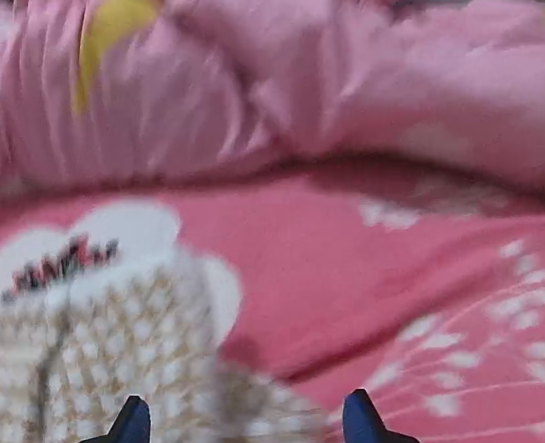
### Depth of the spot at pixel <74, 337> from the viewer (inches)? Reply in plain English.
The depth of the spot at pixel <74, 337> is 7.8 inches.

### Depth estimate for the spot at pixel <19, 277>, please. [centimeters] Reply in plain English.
The range from the camera to the spot at pixel <19, 277> is 29.5 centimeters.

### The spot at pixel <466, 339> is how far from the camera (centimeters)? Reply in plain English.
The spot at pixel <466, 339> sits 19.9 centimeters from the camera.

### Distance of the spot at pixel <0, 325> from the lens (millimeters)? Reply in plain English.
The spot at pixel <0, 325> is at a depth of 216 millimeters.

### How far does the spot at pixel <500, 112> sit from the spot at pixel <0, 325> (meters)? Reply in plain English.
In the real scene, the spot at pixel <0, 325> and the spot at pixel <500, 112> are separated by 0.389 meters, point to point.

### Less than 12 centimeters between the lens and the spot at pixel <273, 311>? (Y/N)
N

